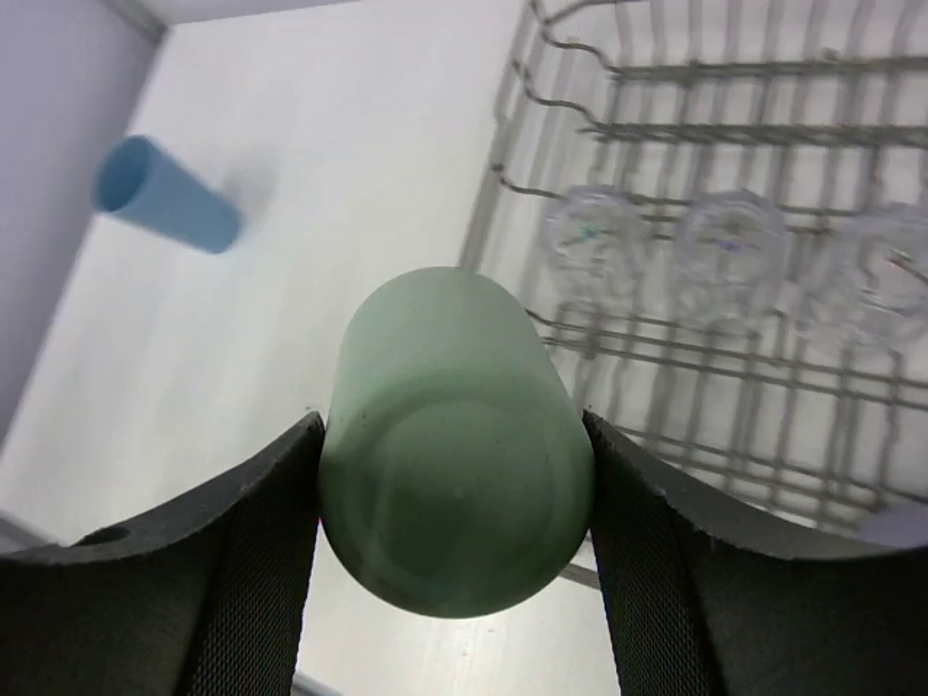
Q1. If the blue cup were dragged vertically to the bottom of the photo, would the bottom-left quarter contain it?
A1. yes

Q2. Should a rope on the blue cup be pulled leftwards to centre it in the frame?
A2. no

